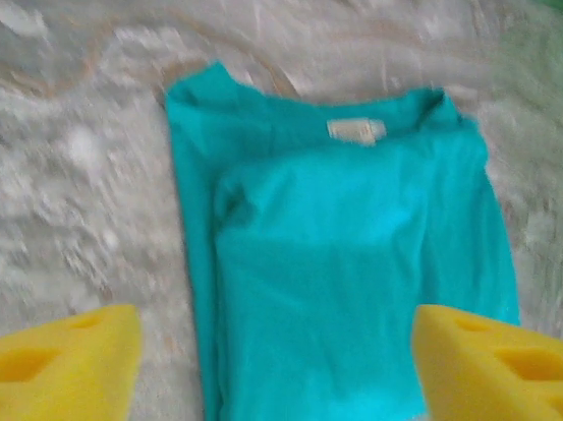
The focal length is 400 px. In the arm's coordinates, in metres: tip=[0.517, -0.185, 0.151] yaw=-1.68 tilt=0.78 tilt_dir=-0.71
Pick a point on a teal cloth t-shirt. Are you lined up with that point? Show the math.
Teal cloth t-shirt: pixel (321, 235)
Going straight down, the gripper lands at: (153, 283)
Gap right in the image ≈ 0.085 m
Gap up in the image ≈ 0.025 m
Image right, in the arm's axes = (cos(yaw), sin(yaw)) = (cos(-1.68), sin(-1.68)) = (-0.109, -0.994)
Image up, in the arm's axes = (-sin(yaw), cos(yaw)) = (0.994, -0.109)
Move = gap right × image right + gap up × image up = 0.085 × (-0.109, -0.994) + 0.025 × (0.994, -0.109) = (0.016, -0.087) m
Goal = tip + move = (0.517, -0.185) + (0.016, -0.087) = (0.533, -0.272) m
Distance to move = √(0.016² + (-0.087)²) = 0.088 m
Lined up (within 0.02 m)? 0.088 ≥ 0.02, so no
